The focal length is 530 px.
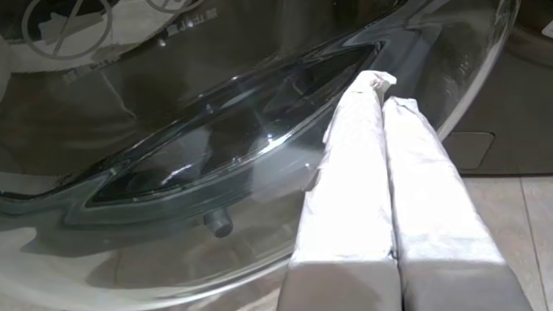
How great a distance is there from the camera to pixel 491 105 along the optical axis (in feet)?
2.331

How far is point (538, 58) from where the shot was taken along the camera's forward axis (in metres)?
0.633

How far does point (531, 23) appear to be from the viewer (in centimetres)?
61.9

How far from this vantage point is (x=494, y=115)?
0.732 m

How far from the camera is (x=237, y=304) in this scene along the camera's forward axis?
0.812 meters
